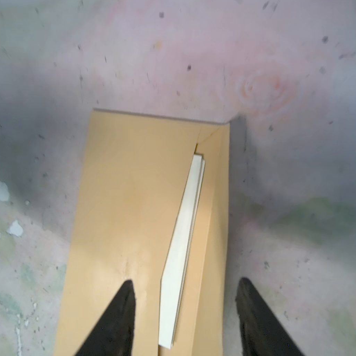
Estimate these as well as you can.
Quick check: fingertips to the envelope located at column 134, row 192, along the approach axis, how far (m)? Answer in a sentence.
In the pointing direction, the distance still to close between the jaws and the envelope located at column 134, row 192 is 0.092 m.
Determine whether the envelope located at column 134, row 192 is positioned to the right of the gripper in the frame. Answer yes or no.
No.
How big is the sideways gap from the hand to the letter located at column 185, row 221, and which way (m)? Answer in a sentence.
The left-right offset of the letter located at column 185, row 221 with respect to the end effector is 0.004 m right.
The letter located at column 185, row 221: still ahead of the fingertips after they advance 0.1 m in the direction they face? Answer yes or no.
No.
